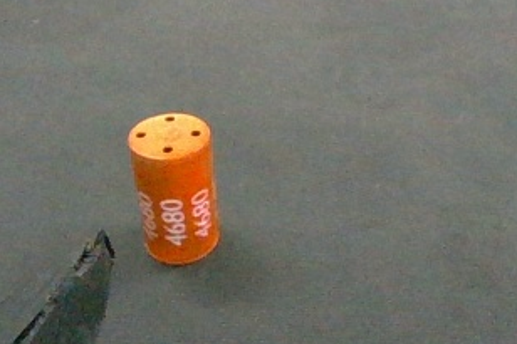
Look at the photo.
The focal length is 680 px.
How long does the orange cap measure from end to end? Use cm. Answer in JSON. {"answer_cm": 9.1}
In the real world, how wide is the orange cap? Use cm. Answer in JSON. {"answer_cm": 4.2}
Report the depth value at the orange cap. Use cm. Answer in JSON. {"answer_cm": 37.3}
